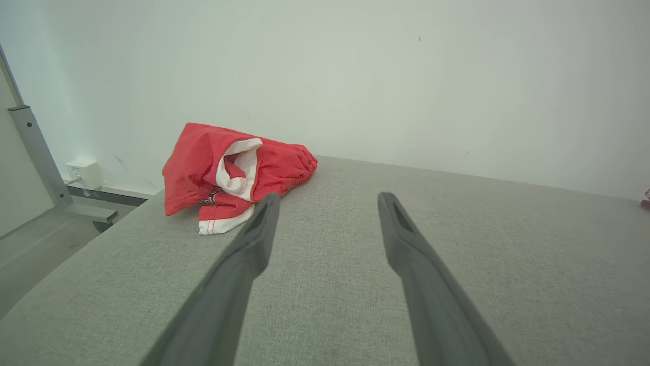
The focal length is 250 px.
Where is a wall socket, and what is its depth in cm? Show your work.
Pixel: (84, 173)
Edge pixels: (78, 157), (92, 189)
Size in pixels = √((92 - 78)² + (189 - 157)²) = 35 px
Actual size ≈ 11.9 cm
Depth = focal length × actual size / size in pixels = 250 × 11.9 / 35 = 85.0 cm
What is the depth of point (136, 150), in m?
0.76
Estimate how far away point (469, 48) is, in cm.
53.4
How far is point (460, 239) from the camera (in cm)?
29.5
